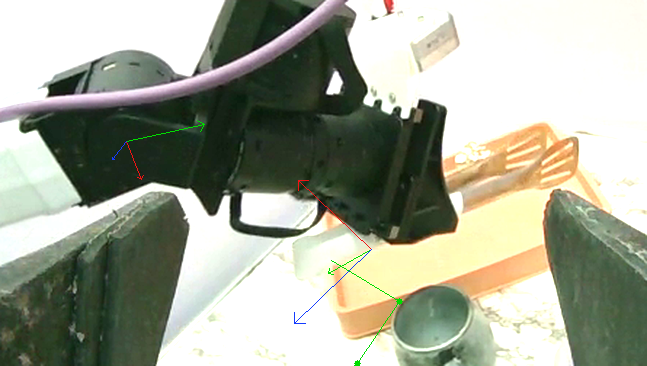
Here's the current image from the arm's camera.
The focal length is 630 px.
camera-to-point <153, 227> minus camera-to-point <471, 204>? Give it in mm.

approx. -359 mm

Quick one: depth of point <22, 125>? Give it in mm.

approx. 327 mm

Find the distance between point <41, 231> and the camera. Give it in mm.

approx. 774 mm

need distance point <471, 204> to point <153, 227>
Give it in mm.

approx. 390 mm

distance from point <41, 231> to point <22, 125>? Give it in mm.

approx. 488 mm

